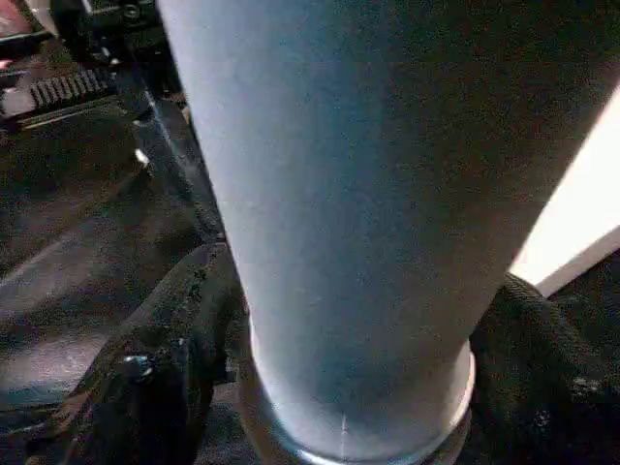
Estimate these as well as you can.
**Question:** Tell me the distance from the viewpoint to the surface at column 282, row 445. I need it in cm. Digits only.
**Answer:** 8.2

